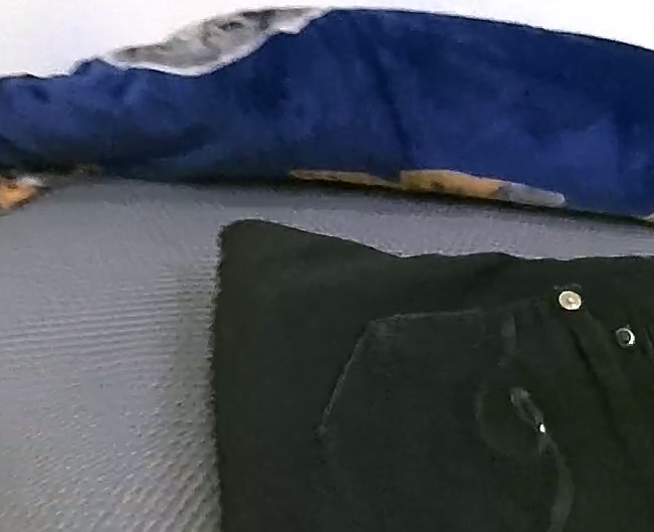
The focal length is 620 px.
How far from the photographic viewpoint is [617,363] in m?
0.233

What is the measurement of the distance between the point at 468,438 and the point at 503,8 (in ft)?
1.154

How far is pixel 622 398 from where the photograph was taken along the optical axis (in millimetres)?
221

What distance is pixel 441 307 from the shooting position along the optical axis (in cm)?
25.6

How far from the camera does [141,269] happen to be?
0.327m

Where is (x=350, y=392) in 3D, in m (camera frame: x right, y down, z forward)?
(0.008, 0.045, 0.217)

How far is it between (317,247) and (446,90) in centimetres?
14.8

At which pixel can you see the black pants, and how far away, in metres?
[485, 508], 0.184 metres

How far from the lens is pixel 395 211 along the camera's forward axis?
0.388 m

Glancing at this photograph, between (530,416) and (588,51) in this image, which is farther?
(588,51)

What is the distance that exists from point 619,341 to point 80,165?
1.083 feet

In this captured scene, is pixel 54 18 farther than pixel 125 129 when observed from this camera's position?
Yes

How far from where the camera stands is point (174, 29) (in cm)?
43.1

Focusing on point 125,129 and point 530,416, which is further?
point 125,129

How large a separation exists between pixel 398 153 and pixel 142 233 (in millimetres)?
157

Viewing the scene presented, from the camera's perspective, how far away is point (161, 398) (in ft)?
0.824

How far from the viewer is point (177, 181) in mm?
399

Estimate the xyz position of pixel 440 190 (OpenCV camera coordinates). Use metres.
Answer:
(0.072, -0.050, 0.393)
